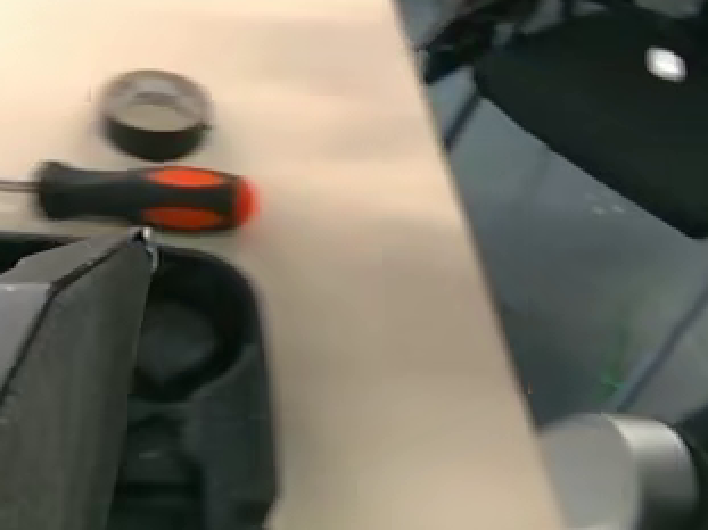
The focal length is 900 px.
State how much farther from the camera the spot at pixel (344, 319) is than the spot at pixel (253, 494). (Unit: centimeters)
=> From the viewpoint, the spot at pixel (344, 319) is farther than the spot at pixel (253, 494) by approximately 9.6 cm.
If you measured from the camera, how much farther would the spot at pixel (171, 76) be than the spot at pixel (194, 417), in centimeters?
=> The offset in depth of the spot at pixel (171, 76) relative to the spot at pixel (194, 417) is 16.1 cm.
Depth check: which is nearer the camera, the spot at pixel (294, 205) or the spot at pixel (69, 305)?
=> In the depth comparison of the spot at pixel (294, 205) and the spot at pixel (69, 305), the closer one is the spot at pixel (69, 305).
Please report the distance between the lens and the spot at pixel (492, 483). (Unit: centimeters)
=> The depth of the spot at pixel (492, 483) is 32.0 cm.
